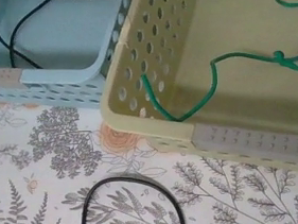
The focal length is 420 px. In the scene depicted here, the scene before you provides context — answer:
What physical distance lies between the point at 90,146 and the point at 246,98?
134 millimetres

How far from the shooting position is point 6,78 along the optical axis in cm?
30.0

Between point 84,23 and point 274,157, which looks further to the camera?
point 84,23

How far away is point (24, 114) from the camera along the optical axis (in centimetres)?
39.1

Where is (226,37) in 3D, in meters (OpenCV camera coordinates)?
(0.062, -0.060, 0.340)

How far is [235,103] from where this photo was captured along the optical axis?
1.027 feet

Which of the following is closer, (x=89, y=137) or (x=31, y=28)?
(x=89, y=137)

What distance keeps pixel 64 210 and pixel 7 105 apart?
0.133 meters

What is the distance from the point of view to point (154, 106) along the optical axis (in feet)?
1.017

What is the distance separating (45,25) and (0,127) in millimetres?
113

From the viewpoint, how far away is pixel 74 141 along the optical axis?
14.06 inches

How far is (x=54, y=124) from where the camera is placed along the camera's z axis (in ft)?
1.223

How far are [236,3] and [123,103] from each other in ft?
0.474

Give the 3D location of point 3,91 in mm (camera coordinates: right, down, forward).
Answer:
(-128, -17, 364)

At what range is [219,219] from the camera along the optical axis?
0.937ft

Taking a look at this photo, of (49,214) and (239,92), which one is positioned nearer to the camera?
(239,92)

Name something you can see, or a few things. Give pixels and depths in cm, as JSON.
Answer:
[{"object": "yellow basket", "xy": [269, 144], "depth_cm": 21.0}, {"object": "blue basket", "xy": [15, 75], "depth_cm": 29.7}]

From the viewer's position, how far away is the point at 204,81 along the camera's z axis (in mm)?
330
